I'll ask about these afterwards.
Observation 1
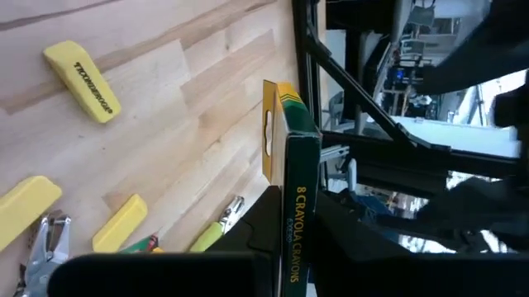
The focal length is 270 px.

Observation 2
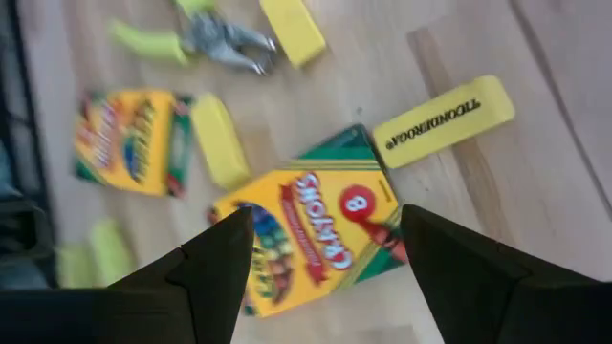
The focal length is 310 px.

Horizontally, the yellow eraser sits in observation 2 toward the right.
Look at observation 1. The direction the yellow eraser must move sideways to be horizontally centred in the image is right.
